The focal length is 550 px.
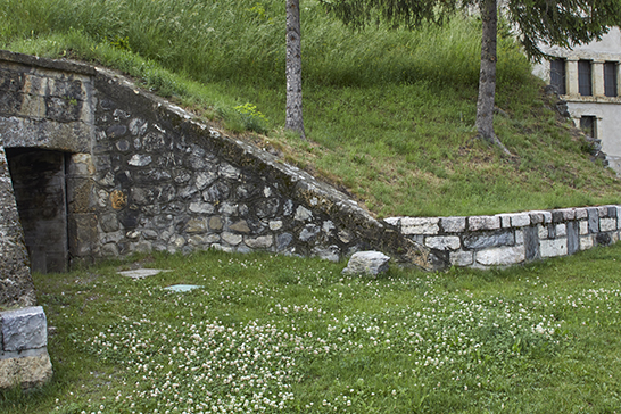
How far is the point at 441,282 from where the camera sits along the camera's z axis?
704 cm

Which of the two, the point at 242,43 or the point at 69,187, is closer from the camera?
the point at 69,187

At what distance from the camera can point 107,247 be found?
27.5 ft

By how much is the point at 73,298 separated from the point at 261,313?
216 centimetres

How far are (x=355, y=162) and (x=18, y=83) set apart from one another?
5269 millimetres

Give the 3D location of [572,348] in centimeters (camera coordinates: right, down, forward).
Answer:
(224, 121, 464)

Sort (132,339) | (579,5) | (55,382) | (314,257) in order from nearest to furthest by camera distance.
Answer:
(55,382)
(132,339)
(314,257)
(579,5)

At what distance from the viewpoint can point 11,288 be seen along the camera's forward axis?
4.44m

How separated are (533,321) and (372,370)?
1979mm

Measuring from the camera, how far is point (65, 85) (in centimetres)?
820

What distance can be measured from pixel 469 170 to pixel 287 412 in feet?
24.8

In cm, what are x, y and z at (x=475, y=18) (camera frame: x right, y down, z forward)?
(529, -602, 1703)

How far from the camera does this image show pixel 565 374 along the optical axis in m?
4.19

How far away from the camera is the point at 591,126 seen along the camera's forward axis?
18.4 meters

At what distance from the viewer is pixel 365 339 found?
4.90 meters

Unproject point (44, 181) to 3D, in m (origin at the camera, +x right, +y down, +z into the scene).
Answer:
(-4.18, -0.41, 8.81)

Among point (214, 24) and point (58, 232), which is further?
point (214, 24)

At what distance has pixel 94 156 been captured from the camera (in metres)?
8.49

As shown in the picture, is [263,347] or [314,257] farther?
[314,257]

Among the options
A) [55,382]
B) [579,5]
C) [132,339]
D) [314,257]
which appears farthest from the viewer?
[579,5]

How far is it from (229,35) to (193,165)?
6.26 m

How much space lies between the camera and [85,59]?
366 inches

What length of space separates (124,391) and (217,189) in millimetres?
4224
